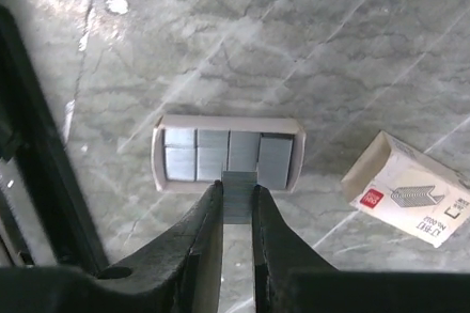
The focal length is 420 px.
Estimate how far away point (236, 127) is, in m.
0.166
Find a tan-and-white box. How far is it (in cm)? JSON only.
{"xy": [397, 185], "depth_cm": 17.8}
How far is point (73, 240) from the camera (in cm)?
18.4
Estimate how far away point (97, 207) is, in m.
0.190
